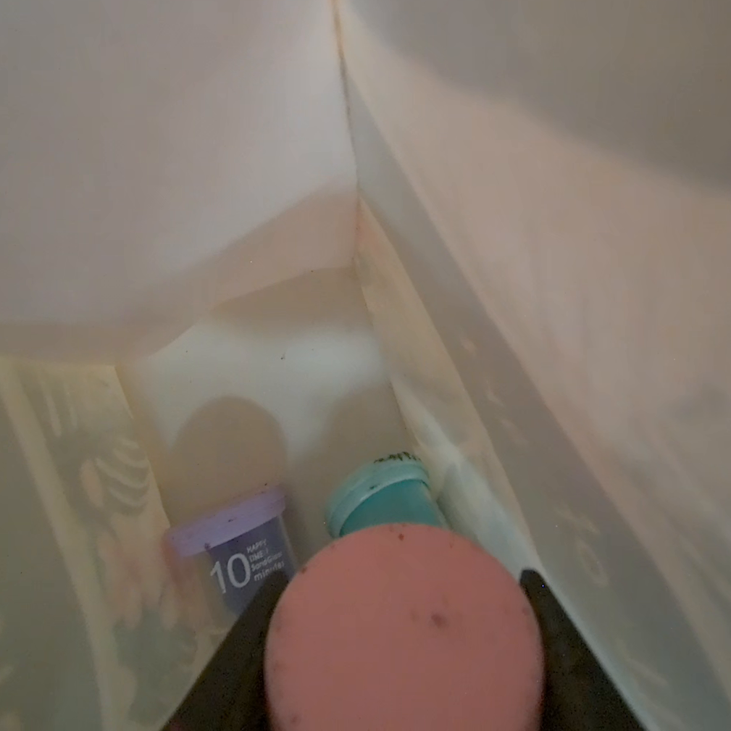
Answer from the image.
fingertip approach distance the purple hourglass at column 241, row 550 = 5.7cm
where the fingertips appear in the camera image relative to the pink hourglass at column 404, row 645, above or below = above
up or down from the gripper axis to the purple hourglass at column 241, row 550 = down
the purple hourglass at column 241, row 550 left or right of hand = left
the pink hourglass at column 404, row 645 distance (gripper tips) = 2.5cm
